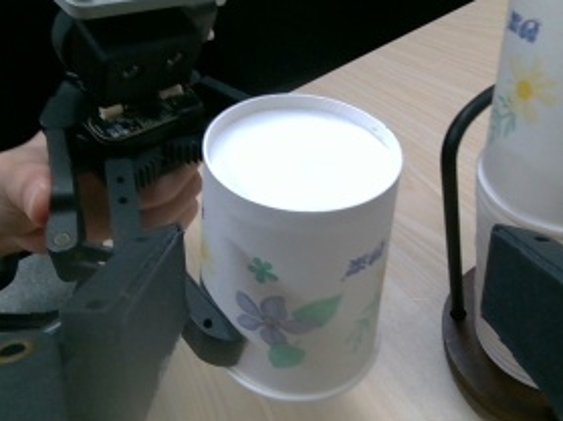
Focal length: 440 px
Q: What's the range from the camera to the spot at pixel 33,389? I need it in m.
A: ~0.053 metres
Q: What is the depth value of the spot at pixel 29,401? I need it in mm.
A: ~51 millimetres
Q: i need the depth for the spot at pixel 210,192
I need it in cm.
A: ~11.6 centimetres
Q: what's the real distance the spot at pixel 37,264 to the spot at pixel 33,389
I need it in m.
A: ~1.678 metres
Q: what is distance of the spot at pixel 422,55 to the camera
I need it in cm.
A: ~49.2 centimetres
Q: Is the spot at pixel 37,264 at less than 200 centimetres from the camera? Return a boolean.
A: True
